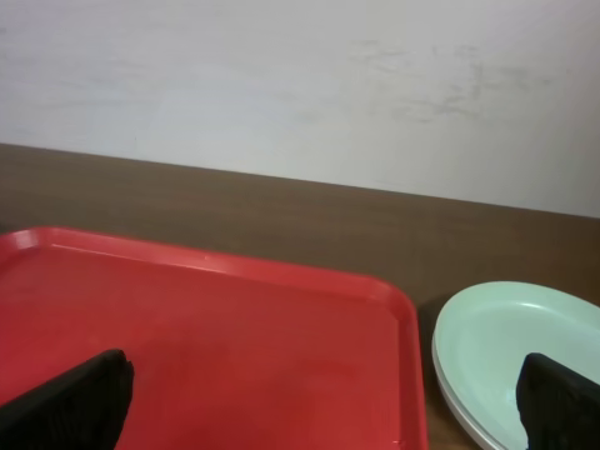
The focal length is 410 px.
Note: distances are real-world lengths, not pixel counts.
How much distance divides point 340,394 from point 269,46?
1.488ft

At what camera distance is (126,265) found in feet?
1.338

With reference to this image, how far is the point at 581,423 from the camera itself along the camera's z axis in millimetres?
69

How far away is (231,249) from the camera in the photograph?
1.488 feet

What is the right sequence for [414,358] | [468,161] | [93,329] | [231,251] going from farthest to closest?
[468,161] > [231,251] > [93,329] > [414,358]

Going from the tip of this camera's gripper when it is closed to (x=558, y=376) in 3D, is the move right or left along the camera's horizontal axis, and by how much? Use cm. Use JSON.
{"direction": "right", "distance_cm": 4.6}

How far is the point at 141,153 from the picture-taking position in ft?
2.160

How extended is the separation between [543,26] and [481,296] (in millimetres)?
368

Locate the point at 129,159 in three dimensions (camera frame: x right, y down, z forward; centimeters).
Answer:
(-27.3, -10.5, 66.4)

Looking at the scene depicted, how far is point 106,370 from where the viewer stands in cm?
8.8

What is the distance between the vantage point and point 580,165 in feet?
1.835

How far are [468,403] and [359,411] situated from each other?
7.3 cm

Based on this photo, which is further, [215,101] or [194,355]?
[215,101]

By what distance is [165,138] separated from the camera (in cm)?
64.0

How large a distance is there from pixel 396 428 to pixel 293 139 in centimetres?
43.8

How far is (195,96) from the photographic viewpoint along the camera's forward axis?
0.601 metres

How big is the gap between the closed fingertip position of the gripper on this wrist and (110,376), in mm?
46

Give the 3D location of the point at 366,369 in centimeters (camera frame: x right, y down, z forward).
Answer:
(5.2, 11.2, 31.1)

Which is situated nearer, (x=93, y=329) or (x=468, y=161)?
(x=93, y=329)

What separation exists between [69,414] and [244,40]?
0.557 m

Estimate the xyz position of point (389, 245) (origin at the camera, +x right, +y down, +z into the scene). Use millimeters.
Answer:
(107, 25, 481)

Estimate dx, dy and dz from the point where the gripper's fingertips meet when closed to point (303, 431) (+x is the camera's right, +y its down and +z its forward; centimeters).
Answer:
(-0.3, 10.0, 16.8)

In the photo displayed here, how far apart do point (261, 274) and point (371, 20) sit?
1.172 ft

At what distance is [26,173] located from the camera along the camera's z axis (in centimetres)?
59.3

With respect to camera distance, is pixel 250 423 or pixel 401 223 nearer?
pixel 250 423

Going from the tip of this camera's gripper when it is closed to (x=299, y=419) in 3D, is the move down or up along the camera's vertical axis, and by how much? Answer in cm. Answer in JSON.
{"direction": "down", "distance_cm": 9.5}

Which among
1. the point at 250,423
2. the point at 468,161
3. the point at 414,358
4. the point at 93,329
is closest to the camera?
the point at 250,423
